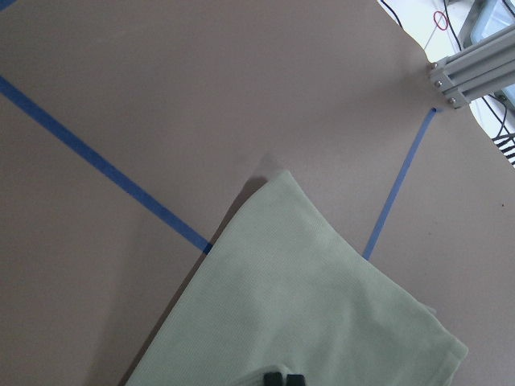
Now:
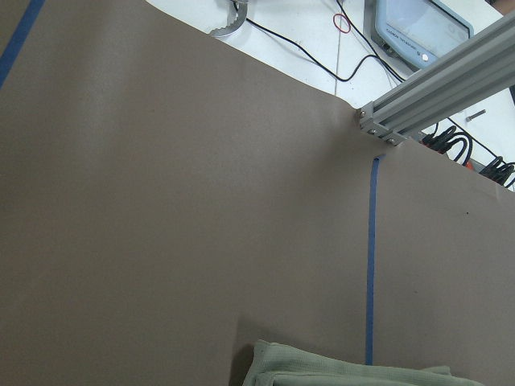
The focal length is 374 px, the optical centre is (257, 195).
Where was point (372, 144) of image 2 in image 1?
[435, 96]
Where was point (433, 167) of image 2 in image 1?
[483, 146]
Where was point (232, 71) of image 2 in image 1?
out of view
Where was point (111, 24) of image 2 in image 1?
out of view
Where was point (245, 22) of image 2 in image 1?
out of view
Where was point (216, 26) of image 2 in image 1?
out of view
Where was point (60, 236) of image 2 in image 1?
out of view
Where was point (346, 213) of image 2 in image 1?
[388, 131]
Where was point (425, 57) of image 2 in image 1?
hidden
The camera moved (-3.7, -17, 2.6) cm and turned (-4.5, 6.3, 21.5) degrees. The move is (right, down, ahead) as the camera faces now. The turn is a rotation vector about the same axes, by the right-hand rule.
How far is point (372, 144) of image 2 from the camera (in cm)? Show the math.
Match in image 1: (435, 96)
Lens distortion: small
Without the rotation = (435, 96) rotated by (4.5, -6.3, -21.5) degrees = (340, 18)
Disparity in y = 18 - 144 = -126 px
Pixels from centre = 18 - 195 = -177 px
Depth = (focal length * move down - pixels from centre * move ahead) / disparity = (374 * (-17) - (-177) * 2.6) / (-126) = (-6358 - (-460.2)) / (-126) = -5897.8 / (-126) = 46.8 cm
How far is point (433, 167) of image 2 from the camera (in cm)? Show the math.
Match in image 1: (483, 146)
Lens distortion: small
Without the rotation = (483, 146) rotated by (4.5, -6.3, -21.5) degrees = (398, 50)
Disparity in y = 50 - 167 = -117 px
Pixels from centre = 50 - 195 = -145 px
Depth = (focal length * move down - pixels from centre * move ahead) / disparity = (374 * (-17) - (-145) * 2.6) / (-117) = (-6358 - (-377)) / (-117) = -5981 / (-117) = 51.1 cm
